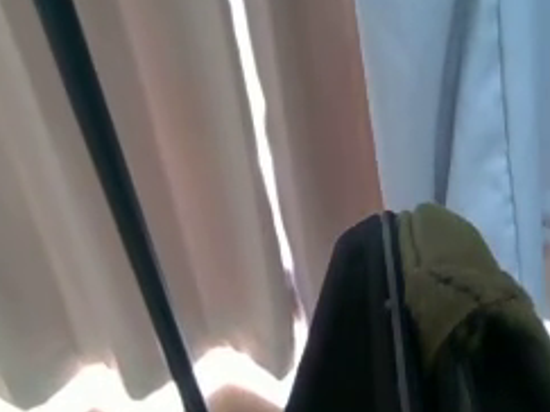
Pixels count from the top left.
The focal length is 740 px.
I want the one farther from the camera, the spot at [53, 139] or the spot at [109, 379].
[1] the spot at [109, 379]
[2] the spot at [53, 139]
1

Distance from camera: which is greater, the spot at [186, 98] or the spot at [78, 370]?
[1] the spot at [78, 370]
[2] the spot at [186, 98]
1

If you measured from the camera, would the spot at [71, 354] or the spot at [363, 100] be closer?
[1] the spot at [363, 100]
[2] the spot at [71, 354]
1

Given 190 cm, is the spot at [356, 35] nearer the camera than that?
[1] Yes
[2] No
1

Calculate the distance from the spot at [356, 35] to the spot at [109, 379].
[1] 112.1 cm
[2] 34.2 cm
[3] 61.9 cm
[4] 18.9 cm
3

